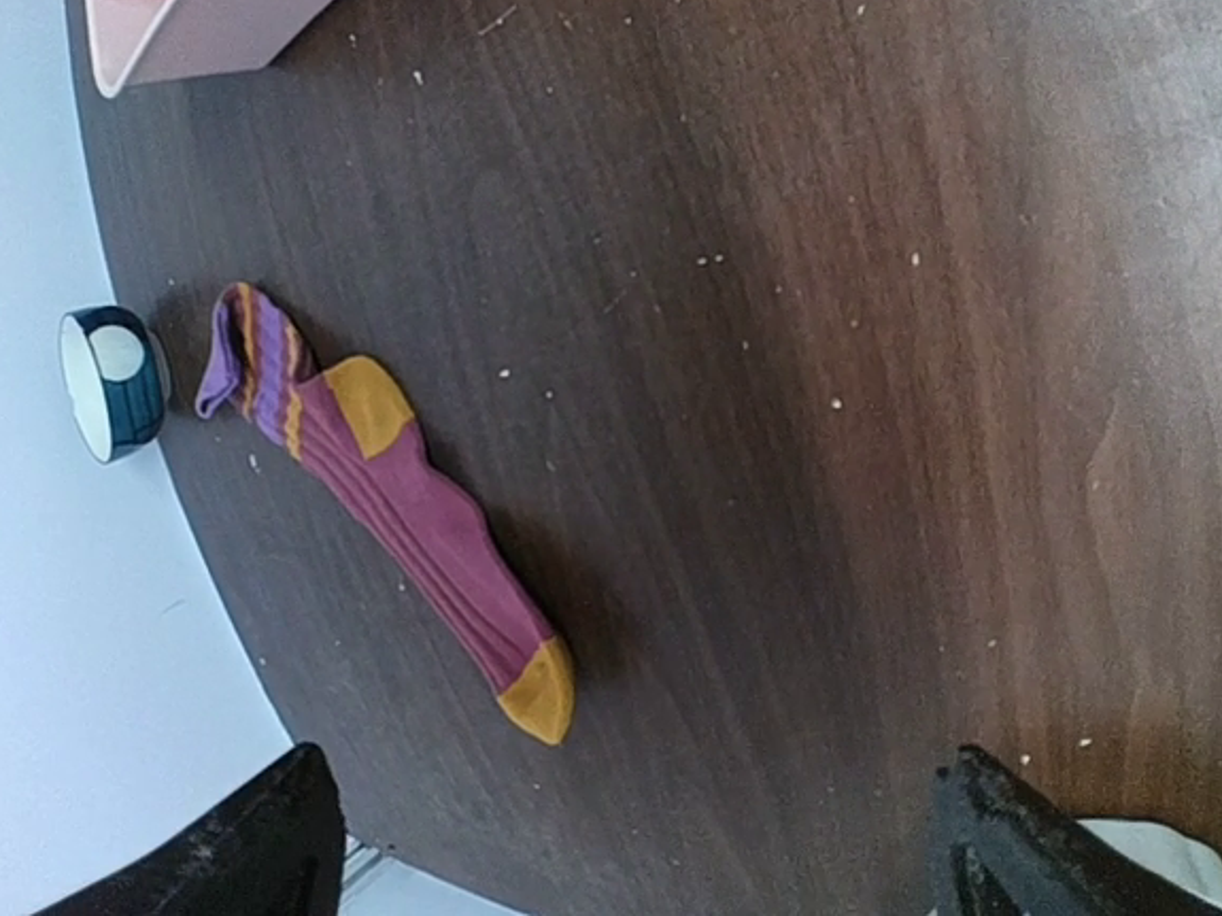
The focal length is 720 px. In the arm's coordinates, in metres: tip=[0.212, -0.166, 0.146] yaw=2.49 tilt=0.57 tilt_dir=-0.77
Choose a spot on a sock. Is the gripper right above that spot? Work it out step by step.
Sock: at (343, 417)
Spot straight below the gripper: (890, 471)
Gap right in the image ≈ -0.236 m
Gap up in the image ≈ -0.023 m (as if seen from straight overhead; perspective puts the point's pixel above the landing spot)
Image right, in the arm's axes = (cos(yaw), sin(yaw)) = (cos(2.49), sin(2.49)) = (-0.795, 0.606)
Image up, in the arm's axes = (-sin(yaw), cos(yaw)) = (-0.606, -0.795)
Move = gap right × image right + gap up × image up = -0.236 × (-0.795, 0.606) + (-0.023) × (-0.606, -0.795) = (0.202, -0.125) m
Goal = tip + move = (0.212, -0.166) + (0.202, -0.125) = (0.414, -0.291) m
Length of the move = √(0.202² + (-0.125)²) = 0.238 m
Lined up (within 0.02 m)? 0.238 ≥ 0.02, so no
